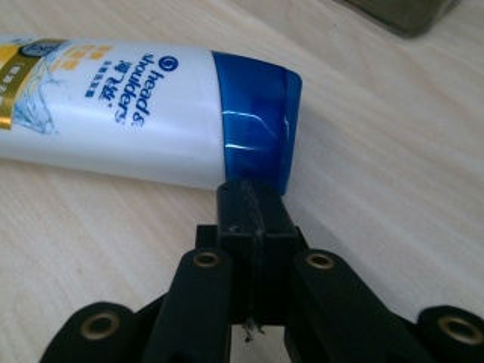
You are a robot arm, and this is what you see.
1. distance from camera to the bottle seen at [159, 112]?
About 111 mm.
2. How wide does the slanted blue cap measure?
About 24 mm.
3. How far is the slanted blue cap seen at [259, 85] away from the bottle seen at [159, 112]?
About 35 mm.
